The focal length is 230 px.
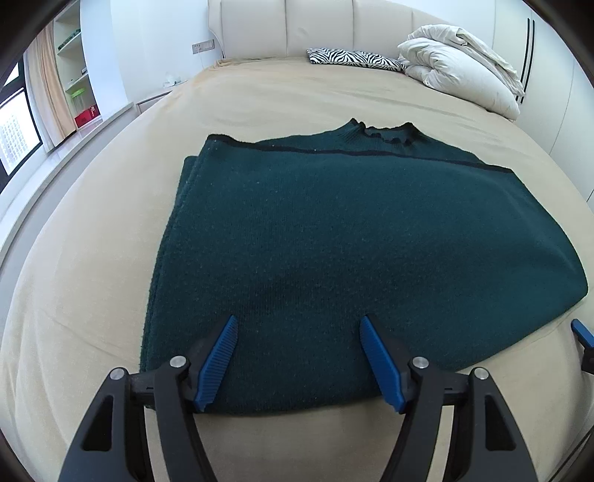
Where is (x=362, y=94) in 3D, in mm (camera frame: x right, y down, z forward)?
(154, -368, 410)

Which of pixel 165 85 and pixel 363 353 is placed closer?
pixel 363 353

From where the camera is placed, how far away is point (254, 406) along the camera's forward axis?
9.0 cm

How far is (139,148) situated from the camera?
0.888 feet

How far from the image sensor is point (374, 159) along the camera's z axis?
0.639 feet

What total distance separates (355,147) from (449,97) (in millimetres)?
769

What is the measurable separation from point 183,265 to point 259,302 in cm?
5.5

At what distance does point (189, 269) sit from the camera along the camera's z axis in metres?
0.127

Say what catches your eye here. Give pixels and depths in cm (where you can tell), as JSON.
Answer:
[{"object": "bundled white duvet", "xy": [463, 62]}, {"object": "beige bed", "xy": [111, 259], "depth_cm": 14.6}, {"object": "padded headboard", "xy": [297, 29]}, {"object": "zebra-print pillow", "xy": [353, 59]}, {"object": "dark green knitted sweater", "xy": [334, 241], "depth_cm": 13.8}]

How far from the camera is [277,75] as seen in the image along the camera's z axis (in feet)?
1.868

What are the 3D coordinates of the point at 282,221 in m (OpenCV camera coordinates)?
(-0.008, -0.022, 0.147)

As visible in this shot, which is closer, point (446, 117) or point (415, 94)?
point (446, 117)

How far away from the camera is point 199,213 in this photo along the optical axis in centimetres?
15.0

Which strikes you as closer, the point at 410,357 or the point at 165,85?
the point at 410,357

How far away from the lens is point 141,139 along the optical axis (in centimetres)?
29.5

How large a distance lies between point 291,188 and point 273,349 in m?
0.115

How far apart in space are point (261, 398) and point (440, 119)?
54.8cm

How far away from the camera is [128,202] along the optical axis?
18.9 centimetres
